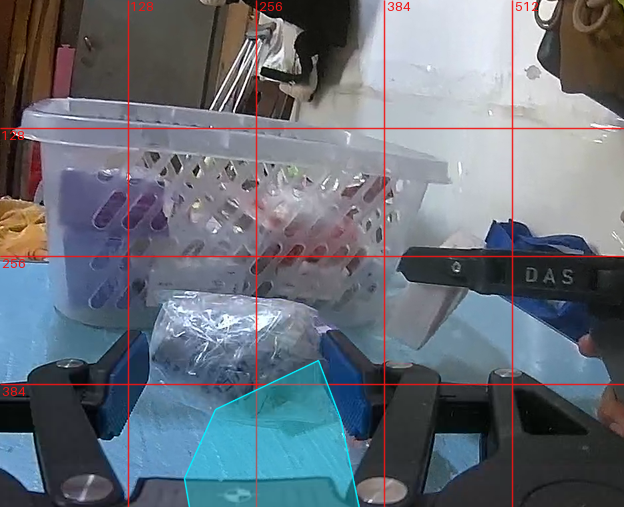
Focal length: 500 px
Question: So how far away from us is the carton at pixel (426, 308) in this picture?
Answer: About 0.241 m.

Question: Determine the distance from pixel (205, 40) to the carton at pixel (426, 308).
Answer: About 2.744 m.

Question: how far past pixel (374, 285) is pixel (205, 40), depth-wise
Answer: About 2.235 m.

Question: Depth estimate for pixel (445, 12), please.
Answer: About 1.055 m.

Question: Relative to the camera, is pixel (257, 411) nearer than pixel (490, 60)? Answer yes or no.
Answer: Yes.

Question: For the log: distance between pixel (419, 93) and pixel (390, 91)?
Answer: About 0.120 m.

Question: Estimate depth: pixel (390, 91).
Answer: About 1.252 m.

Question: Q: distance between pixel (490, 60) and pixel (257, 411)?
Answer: About 1.012 m.

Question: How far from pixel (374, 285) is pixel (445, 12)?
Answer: About 0.947 m.

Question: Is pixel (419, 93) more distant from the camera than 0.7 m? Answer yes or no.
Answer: Yes.

